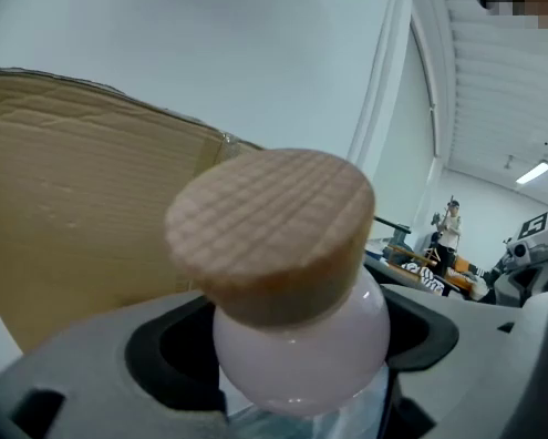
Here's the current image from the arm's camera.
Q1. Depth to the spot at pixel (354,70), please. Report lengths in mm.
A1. 257 mm

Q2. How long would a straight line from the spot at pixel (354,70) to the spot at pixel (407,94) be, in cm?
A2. 119.5 cm

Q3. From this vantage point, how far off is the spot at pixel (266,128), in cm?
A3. 21.1 cm

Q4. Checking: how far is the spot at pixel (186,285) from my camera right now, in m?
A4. 0.194 m

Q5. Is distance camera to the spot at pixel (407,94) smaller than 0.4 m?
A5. no

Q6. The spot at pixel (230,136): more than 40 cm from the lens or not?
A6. no

